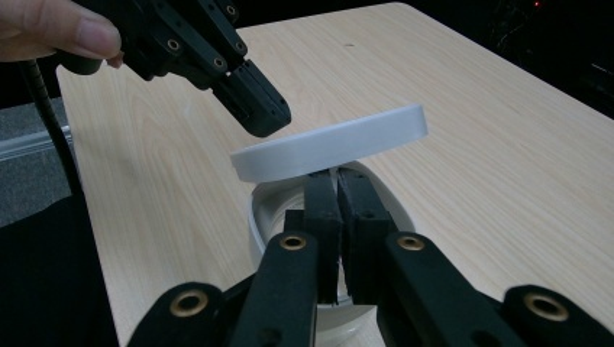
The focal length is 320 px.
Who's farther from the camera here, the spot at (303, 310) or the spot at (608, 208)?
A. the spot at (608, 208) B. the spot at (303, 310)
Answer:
A.
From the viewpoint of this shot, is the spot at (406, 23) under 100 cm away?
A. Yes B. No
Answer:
A.
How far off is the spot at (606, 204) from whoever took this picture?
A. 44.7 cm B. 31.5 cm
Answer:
B.
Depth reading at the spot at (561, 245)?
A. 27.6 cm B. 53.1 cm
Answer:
A.
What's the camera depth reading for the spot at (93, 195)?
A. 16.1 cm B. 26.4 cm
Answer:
B.
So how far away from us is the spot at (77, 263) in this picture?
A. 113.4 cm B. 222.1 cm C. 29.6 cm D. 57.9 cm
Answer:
C.
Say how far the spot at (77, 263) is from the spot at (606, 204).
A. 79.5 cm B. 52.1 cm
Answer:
B.
